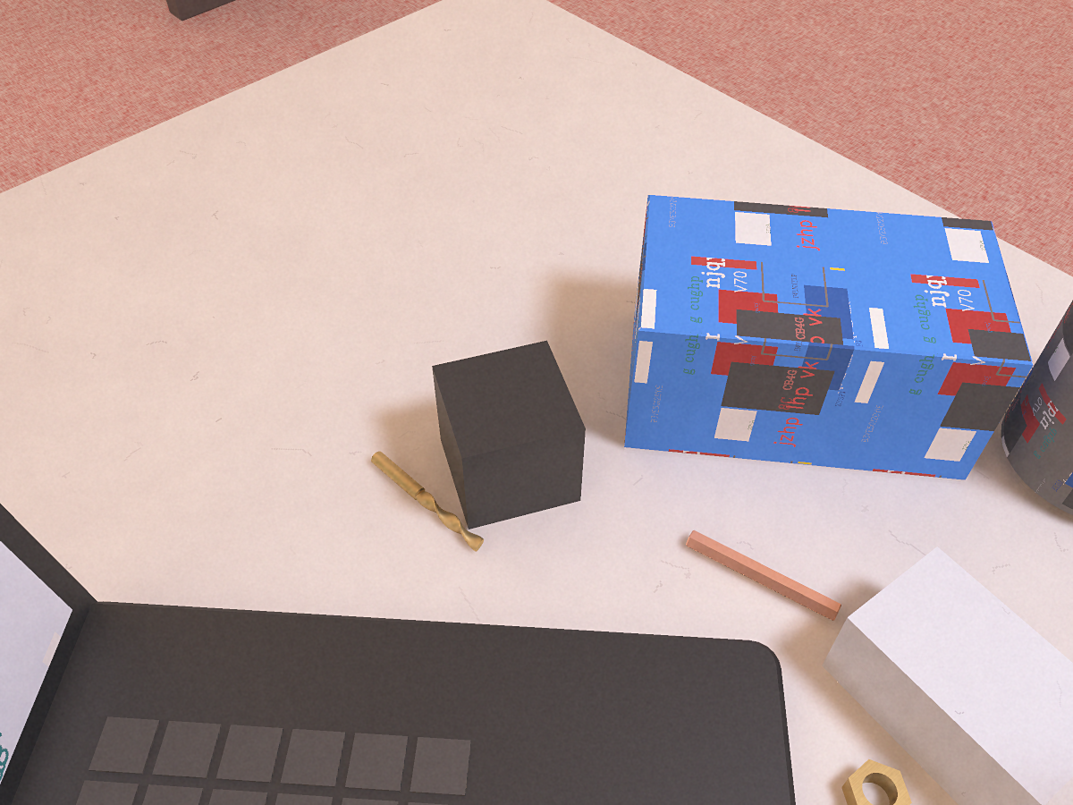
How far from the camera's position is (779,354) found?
1.070 feet

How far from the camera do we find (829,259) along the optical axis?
348 millimetres

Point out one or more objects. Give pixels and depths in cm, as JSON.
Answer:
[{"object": "block", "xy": [510, 433], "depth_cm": 32.5}]

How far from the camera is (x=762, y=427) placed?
1.168 feet

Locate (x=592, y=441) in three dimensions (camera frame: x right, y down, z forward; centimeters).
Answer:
(2.2, 1.5, 37.8)

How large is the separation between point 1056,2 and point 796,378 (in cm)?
193.9

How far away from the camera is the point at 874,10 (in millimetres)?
1839

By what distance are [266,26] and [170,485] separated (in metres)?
1.646

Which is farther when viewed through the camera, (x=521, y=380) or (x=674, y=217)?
(x=674, y=217)

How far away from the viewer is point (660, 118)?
0.520 m

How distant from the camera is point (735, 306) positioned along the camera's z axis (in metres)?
0.332

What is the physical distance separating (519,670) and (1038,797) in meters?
0.149

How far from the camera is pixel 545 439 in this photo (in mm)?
324

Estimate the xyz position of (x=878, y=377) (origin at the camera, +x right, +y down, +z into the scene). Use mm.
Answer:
(117, -8, 329)

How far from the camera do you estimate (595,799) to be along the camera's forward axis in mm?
278

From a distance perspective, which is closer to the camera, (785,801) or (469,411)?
(785,801)

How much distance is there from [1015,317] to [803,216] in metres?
0.083

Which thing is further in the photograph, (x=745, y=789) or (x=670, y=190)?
(x=670, y=190)
